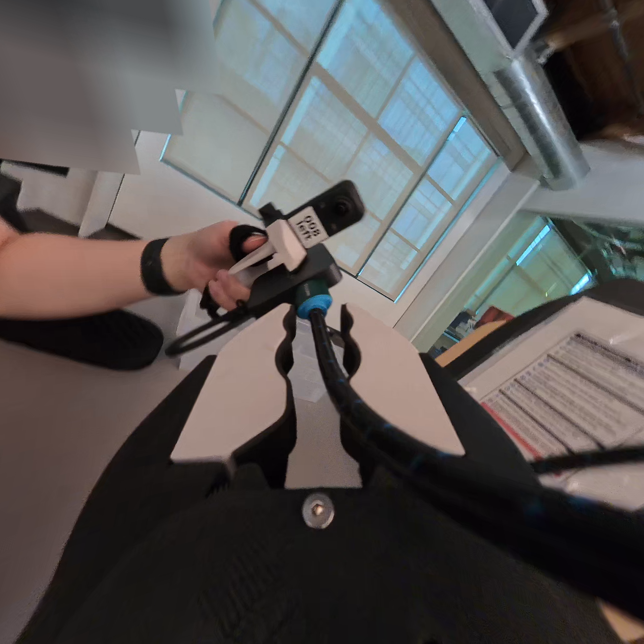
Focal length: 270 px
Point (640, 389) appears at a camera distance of 0.31 m.
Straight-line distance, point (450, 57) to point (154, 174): 2.87 m.
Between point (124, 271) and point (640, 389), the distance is 0.60 m.
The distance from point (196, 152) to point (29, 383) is 2.73 m.
